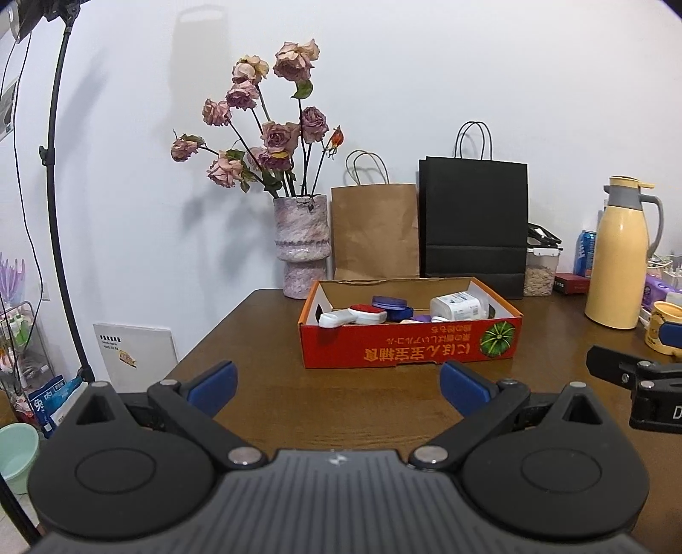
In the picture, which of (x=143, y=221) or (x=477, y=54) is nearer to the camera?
(x=477, y=54)

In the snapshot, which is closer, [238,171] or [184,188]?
[238,171]

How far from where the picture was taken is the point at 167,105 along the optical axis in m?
0.74

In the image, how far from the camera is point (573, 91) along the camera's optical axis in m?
0.61

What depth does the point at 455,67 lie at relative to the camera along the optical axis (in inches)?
25.57

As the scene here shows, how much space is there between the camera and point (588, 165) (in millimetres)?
672

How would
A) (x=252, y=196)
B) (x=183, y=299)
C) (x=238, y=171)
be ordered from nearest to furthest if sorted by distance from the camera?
(x=238, y=171) < (x=252, y=196) < (x=183, y=299)

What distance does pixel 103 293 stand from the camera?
0.95m

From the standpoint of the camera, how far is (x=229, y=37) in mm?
669

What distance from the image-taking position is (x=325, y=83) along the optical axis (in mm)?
700

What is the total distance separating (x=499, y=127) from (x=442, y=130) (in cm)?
16.3

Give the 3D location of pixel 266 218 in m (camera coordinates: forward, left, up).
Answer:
(0.819, 0.192, 0.174)

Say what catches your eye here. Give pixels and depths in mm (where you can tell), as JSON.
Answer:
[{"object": "brown table", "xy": [341, 409], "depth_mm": 356}, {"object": "light stand", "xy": [51, 191]}, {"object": "white labelled bottle", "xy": [458, 306], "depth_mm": 477}, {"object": "blue round lid", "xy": [389, 304], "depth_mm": 581}, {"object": "brown paper bag", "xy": [375, 230], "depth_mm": 732}, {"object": "red-orange cardboard box", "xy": [409, 347], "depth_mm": 430}]

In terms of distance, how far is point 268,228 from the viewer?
0.83 m

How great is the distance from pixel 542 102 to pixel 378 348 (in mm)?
810

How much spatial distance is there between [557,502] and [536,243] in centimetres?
77.4

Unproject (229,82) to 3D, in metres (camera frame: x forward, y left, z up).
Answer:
(0.714, 0.304, 0.559)

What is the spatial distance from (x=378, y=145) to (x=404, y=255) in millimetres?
283
